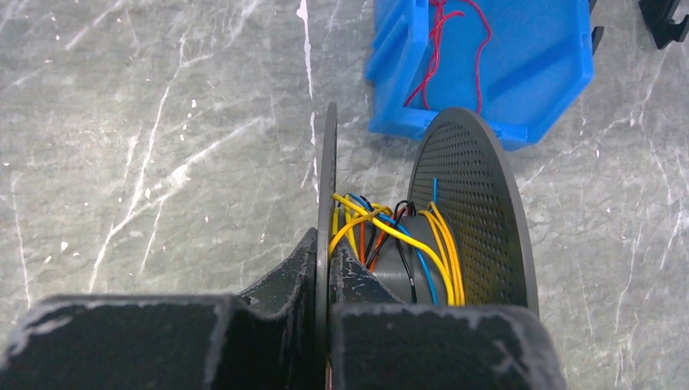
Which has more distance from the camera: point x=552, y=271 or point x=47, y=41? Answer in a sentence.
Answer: Point x=552, y=271 is further.
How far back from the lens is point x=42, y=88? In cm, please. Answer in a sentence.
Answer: The camera is 26.5 cm from point x=42, y=88.
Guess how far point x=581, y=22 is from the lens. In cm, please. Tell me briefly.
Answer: Around 27.1 cm.
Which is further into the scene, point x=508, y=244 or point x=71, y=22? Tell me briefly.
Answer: Probably point x=71, y=22.
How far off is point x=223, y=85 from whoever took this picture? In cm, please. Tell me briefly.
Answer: Somewhere near 30.2 cm.
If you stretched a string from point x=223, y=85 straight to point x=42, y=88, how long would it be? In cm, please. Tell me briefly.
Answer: Roughly 13.2 cm.
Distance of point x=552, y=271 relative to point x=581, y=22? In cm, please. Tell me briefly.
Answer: 23.9 cm
